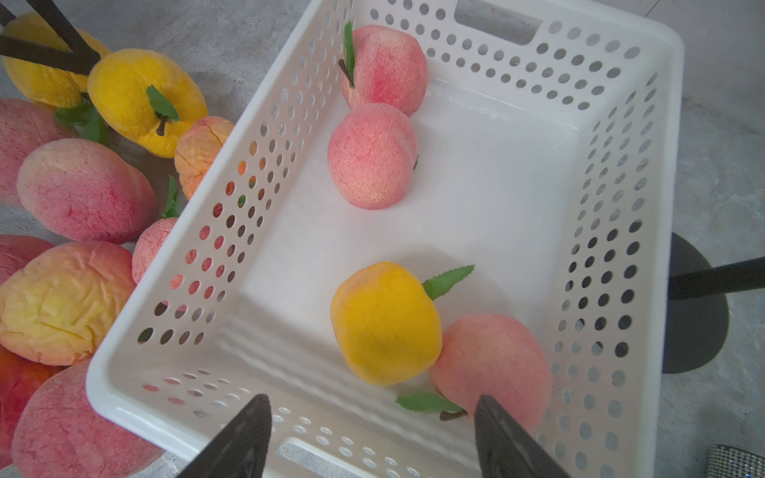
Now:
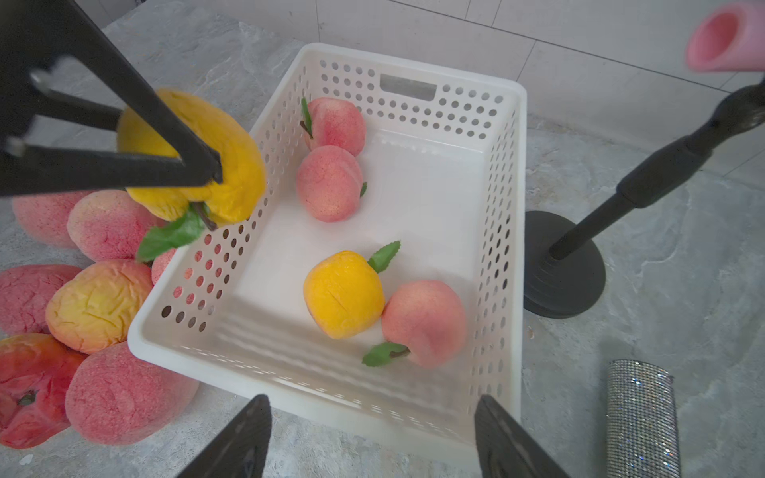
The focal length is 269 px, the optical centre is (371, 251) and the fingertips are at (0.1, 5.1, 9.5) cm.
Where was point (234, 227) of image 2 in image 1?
[242, 210]
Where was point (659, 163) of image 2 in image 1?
out of view
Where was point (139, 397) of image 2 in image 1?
[109, 451]
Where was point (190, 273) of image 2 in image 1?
[179, 280]
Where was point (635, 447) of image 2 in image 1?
out of view
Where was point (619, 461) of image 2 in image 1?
out of view
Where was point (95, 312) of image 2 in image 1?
[52, 321]
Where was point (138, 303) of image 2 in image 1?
[113, 309]
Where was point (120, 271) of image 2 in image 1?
[88, 262]
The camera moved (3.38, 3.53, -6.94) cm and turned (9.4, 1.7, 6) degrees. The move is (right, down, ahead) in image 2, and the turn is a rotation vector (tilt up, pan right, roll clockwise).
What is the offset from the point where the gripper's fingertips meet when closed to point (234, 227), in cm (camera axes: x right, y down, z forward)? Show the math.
Same point in image 1: (242, 210)
Lens distortion: small
Corrected for the turn = (242, 210) rotated by (-9.4, -1.7, -6) degrees = (232, 268)
Parallax in y = 268 − 227 = 41 px
Pixels from centre = 268 − 251 = 17 px
Depth = (focal length × move down − pixels from centre × move ahead) / parallax = (269 × 3.53 − 17 × (-6.94)) / 41 = (949.57 − (-117.98)) / 41 = 1067.55 / 41 = 26.0 cm
Right of the camera = (x − centre x) × depth / focal length = (234 − 371) × 26.0 / 269 = -13.2 cm
Down from the camera = (y − centre y) × depth / focal length = (227 − 251) × 26.0 / 269 = -2.3 cm
Offset = (right, down, depth) − fingertips = (-13.2, -2.3, 26.0) − (0.1, 5.1, 9.5) = (-13.3, -7.4, 16.5) cm
Between the fingers? no
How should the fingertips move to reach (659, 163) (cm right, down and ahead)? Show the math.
Same point in image 1: out of view, so can't triangulate
Depth by eye ≈ 17.1 cm
Right of the camera ≈ 18.4 cm
Down from the camera ≈ -5.3 cm
Offset = (right, down, depth) − fingertips = (18.4, -5.3, 17.1) − (0.1, 5.1, 9.5) = (18.3, -10.4, 7.6) cm
Between the fingers? no
